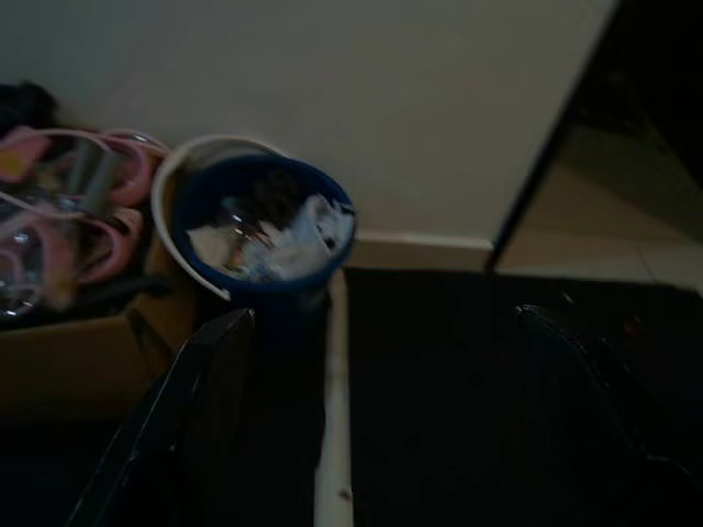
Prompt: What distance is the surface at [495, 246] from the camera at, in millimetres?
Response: 1112 millimetres

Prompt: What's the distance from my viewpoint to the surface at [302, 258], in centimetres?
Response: 76.4 centimetres

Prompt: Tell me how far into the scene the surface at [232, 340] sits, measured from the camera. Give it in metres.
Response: 0.093 metres

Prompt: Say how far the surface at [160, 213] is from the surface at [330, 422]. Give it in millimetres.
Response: 480 millimetres

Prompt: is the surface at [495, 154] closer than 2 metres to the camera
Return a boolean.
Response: true

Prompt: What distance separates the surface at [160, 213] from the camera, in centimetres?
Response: 69.7 centimetres

